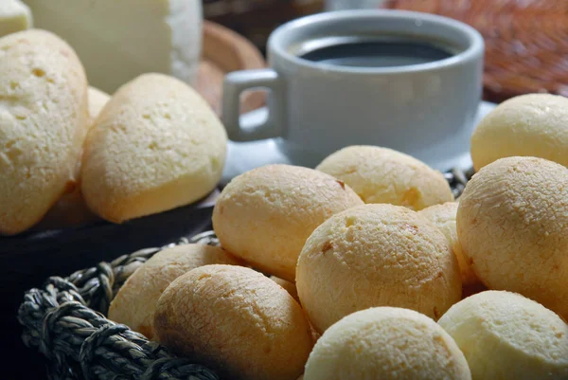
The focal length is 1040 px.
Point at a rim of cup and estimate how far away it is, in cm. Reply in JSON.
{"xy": [377, 15], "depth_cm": 46.6}
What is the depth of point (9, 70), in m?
0.364
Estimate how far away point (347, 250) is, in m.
0.288
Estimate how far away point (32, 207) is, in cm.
35.3
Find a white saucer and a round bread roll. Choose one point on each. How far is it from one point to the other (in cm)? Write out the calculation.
White saucer: at (275, 156), depth ≈ 43.7 cm
Round bread roll: at (376, 264), depth ≈ 28.5 cm
Gap in the image plane ≈ 4.5 cm
Depth gap = 43.7 − 28.5 = 15.2 cm
Distance = √(gap in the image plane² + depth gap²) = √(4.5² + 15.2²) = 15.9 cm
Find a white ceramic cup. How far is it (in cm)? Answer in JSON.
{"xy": [363, 91], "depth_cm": 41.0}
